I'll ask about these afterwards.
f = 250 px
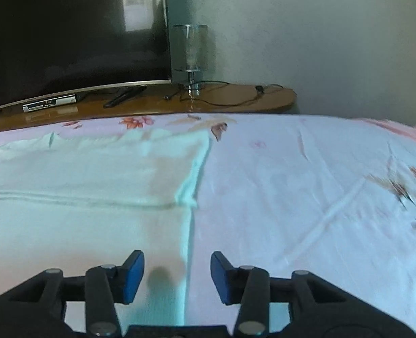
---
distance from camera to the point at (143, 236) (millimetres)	193
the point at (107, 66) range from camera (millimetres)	780
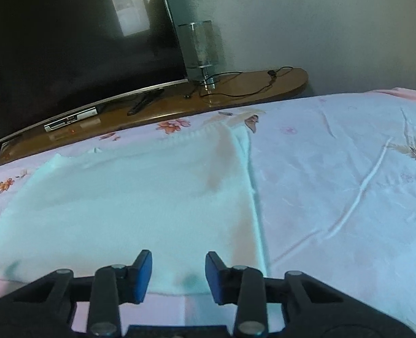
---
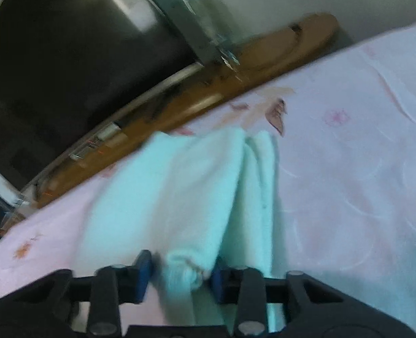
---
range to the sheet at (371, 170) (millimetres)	148
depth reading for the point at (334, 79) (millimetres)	252
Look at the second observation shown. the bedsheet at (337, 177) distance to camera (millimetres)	250
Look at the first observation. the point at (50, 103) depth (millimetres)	840
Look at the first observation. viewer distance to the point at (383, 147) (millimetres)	368
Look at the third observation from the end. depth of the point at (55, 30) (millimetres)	690
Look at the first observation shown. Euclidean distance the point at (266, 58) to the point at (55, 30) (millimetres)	834
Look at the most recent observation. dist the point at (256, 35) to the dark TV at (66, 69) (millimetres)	672
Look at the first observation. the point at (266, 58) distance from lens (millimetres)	993
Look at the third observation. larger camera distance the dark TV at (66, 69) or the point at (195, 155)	dark TV at (66, 69)
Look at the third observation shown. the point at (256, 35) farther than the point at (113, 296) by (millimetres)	769
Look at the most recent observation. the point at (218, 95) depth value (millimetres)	607
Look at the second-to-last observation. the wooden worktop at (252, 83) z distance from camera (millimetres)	871
